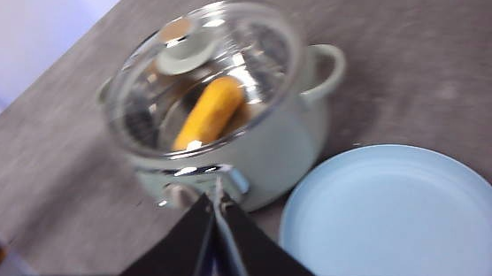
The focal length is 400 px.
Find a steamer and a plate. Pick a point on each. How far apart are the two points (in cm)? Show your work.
Steamer: pixel (222, 117), depth: about 47.9 cm
Plate: pixel (386, 218), depth: about 39.1 cm
Gap across the image: about 18.8 cm
Depth gap = 47.9 - 39.1 = 8.8 cm
Total distance = sqrt(gap across the image^2 + depth gap^2) = sqrt(18.8^2 + 8.8^2) = 20.8 cm
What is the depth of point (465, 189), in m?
0.373
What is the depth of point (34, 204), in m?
0.612
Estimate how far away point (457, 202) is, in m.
0.374
